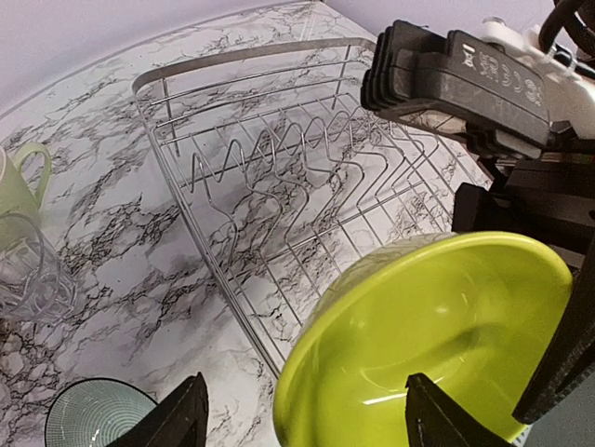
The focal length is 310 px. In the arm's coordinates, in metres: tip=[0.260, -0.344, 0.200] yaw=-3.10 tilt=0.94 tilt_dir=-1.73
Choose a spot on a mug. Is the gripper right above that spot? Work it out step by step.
Mug: pixel (30, 205)
Spot straight below the gripper: (300, 392)
Error right in the picture ~ -0.254 m
Error up in the picture ~ 0.143 m
Picture right, in the arm's axes = (cos(yaw), sin(yaw)) = (cos(-3.10), sin(-3.10)) = (-0.999, -0.042)
Picture up, in the arm's axes = (-sin(yaw), cos(yaw)) = (0.042, -0.999)
Move = error right * picture right + error up * picture up = -0.254 * (-0.999, -0.042) + 0.143 * (0.042, -0.999) = (0.260, -0.132) m
Goal = tip + move = (0.260, -0.344) + (0.260, -0.132) = (0.520, -0.476) m
Distance to move = sqrt(0.260**2 + (-0.132)**2) = 0.292 m
Lined up (within 0.02 m)? 0.292 >= 0.02, so no
